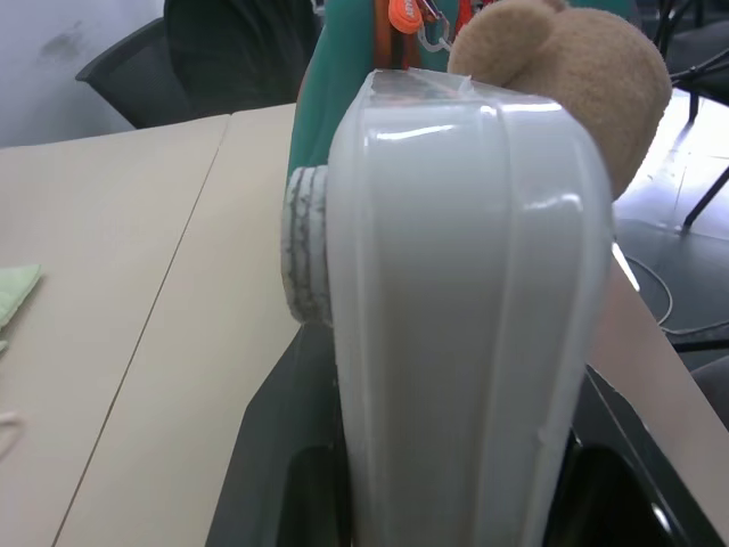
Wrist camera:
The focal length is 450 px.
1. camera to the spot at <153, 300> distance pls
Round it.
Roughly 43 centimetres.
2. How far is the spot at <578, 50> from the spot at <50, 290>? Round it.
approx 52 centimetres
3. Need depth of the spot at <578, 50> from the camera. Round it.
13 centimetres or so.
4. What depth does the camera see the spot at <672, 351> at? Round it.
Looks like 31 centimetres.
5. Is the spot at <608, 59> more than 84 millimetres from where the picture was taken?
Yes.
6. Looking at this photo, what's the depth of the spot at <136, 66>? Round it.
Around 86 centimetres.
